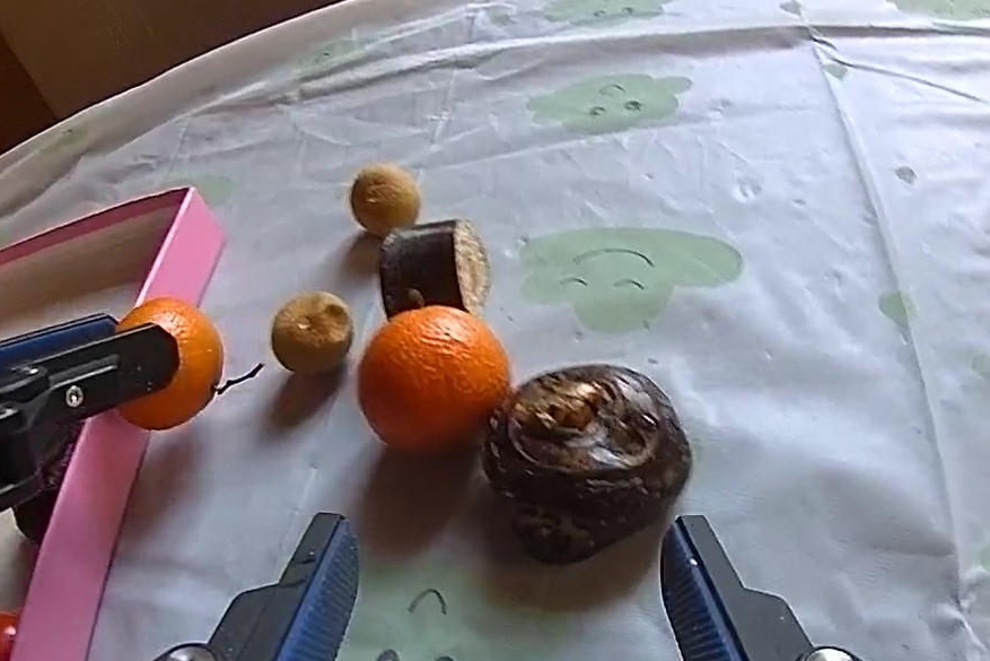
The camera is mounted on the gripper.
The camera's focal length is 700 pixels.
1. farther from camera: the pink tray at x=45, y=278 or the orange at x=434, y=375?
I'd go with the pink tray.
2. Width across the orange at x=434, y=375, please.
3.8cm or so.
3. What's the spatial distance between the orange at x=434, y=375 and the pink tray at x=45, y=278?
They're about 25.4cm apart.
